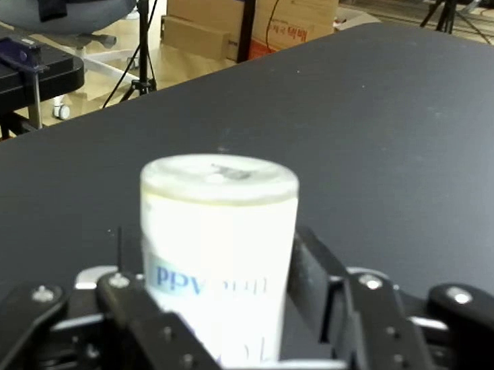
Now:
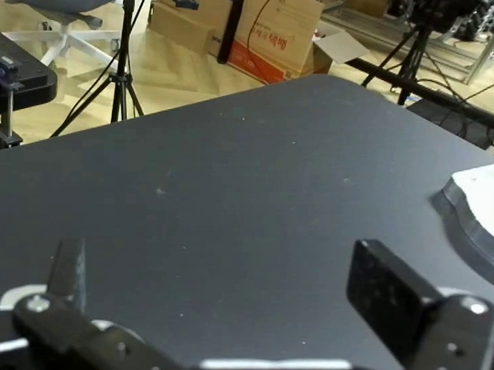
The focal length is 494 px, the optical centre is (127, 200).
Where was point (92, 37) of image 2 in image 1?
[108, 58]
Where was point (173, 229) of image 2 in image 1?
hidden
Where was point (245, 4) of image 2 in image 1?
[258, 2]
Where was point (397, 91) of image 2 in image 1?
hidden
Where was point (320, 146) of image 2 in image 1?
[394, 86]
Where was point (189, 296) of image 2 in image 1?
hidden
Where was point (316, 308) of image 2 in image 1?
[453, 251]
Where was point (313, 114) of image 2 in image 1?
[375, 58]
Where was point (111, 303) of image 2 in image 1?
hidden
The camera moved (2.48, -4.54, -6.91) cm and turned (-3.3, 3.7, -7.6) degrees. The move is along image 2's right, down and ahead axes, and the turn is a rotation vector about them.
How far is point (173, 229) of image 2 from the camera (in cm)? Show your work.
In image 1: hidden, so can't triangulate
Depth ≈ 42.1 cm
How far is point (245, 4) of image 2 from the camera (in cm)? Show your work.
In image 1: (258, 2)
Lens distortion: small
Corrected for the turn = (258, 2) rotated by (3.3, -3.7, 7.6) degrees = (254, -11)
Parallax in y = -11 - 4 = -15 px
Pixels from centre = -11 - 200 = -211 px
Depth = (focal length * move down - pixels from centre * move ahead) / parallax = (494 * (-4.54) - (-211) * (-6.91)) / (-15) = (-2242.76 - 1458.01) / (-15) = -3700.77 / (-15) = 246.7 cm
